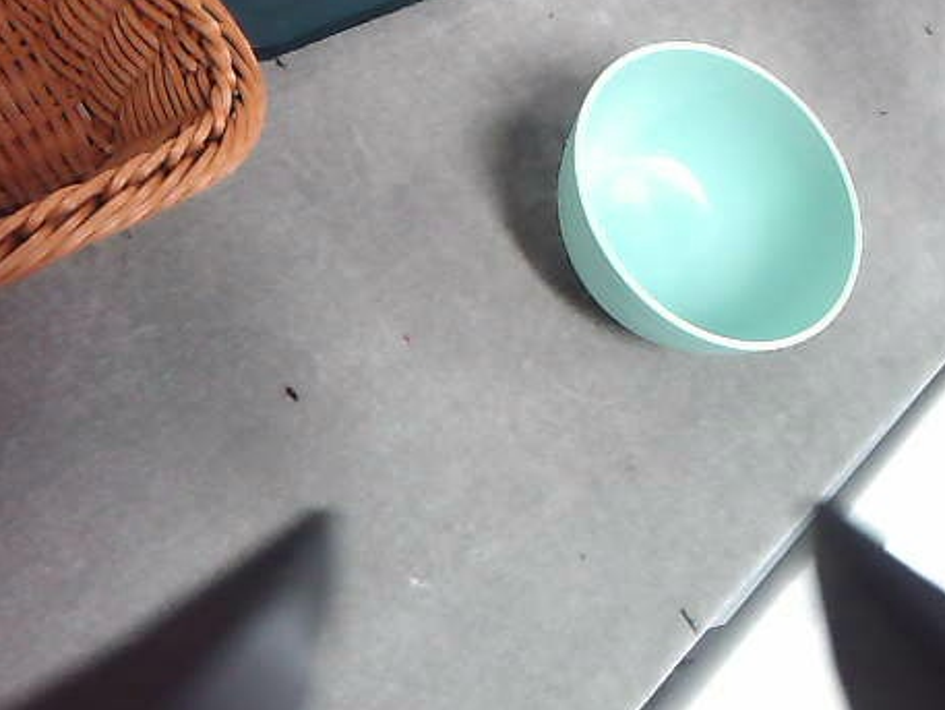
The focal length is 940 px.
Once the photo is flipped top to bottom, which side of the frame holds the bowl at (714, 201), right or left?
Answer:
right
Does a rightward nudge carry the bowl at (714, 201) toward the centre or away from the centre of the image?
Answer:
away from the centre
